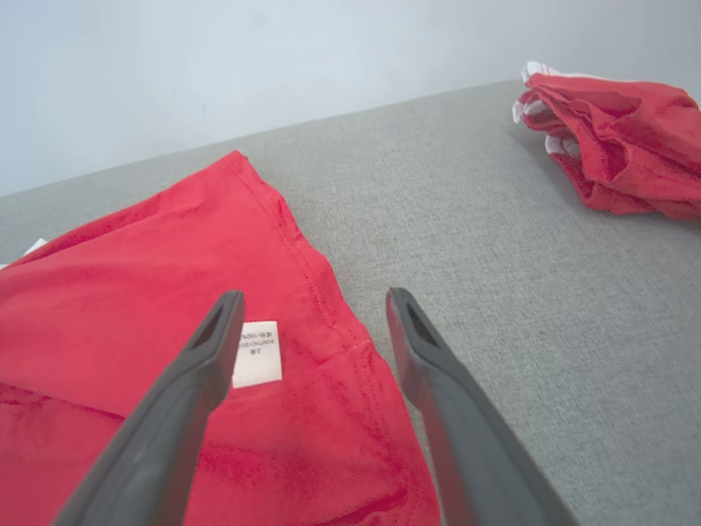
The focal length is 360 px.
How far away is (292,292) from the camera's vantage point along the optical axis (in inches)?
8.22

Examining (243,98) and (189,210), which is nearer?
(189,210)

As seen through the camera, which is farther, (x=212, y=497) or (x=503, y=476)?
(x=212, y=497)

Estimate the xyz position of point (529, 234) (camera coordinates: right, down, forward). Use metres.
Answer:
(0.118, -0.018, 0.242)

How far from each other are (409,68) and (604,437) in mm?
563

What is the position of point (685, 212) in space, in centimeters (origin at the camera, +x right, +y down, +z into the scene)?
(20.9, -3.2, 22.8)

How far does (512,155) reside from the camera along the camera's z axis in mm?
309

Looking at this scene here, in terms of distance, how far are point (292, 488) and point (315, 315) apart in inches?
3.41

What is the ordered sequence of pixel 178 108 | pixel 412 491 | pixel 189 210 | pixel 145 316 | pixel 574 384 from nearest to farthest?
pixel 412 491, pixel 574 384, pixel 145 316, pixel 189 210, pixel 178 108

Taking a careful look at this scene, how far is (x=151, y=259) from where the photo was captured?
242 millimetres

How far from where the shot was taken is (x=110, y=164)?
589mm

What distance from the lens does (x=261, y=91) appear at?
0.562 metres

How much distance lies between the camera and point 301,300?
204 mm

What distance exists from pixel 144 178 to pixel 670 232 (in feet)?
1.482

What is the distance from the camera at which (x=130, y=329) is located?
0.679 feet

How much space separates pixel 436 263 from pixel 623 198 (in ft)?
0.407

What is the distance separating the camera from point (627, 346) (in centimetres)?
18.4

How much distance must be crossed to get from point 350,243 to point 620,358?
0.543 feet

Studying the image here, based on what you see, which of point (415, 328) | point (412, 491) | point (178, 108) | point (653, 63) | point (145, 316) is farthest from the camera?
point (653, 63)

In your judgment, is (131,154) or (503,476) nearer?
(503,476)

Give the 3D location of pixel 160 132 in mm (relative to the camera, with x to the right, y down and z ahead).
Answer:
(-312, -215, 575)

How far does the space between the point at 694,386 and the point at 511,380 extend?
85 mm

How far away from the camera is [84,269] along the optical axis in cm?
22.5
